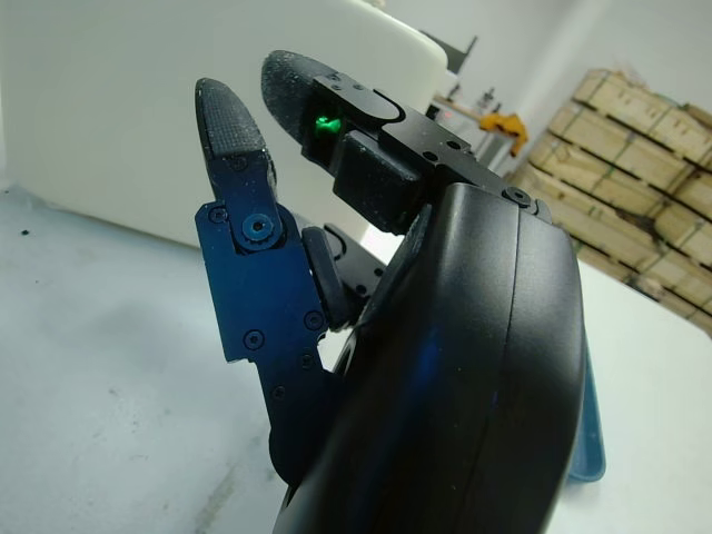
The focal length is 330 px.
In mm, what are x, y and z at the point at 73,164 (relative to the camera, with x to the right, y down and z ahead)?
(-142, -51, 174)

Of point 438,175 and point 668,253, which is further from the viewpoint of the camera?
point 668,253

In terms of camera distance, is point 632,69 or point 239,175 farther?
point 632,69

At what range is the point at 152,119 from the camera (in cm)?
16.6

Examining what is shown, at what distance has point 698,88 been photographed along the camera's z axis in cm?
240.1

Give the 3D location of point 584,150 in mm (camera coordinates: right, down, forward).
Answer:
(1894, -869, 2611)

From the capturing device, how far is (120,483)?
0.11 metres

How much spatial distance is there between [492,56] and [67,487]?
3.85 metres

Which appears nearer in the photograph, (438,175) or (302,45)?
(438,175)

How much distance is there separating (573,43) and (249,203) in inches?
149.73

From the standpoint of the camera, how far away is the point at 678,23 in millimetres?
2367

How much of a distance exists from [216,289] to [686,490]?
0.36 metres

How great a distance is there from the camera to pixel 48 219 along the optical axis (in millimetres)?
182

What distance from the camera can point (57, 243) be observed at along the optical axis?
6.82 inches

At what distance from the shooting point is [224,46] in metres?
0.15

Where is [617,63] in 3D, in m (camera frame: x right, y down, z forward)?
(2.219, -1.598, 2.643)

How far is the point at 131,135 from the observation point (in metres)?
0.17

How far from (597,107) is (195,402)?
329.7cm

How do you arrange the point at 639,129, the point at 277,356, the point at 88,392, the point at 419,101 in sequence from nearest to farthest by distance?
the point at 277,356 → the point at 88,392 → the point at 419,101 → the point at 639,129

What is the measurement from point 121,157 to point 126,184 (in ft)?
0.05

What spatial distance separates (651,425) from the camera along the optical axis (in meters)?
0.28

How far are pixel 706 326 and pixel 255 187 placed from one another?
13.778 ft

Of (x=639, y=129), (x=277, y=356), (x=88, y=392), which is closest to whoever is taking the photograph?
(x=277, y=356)
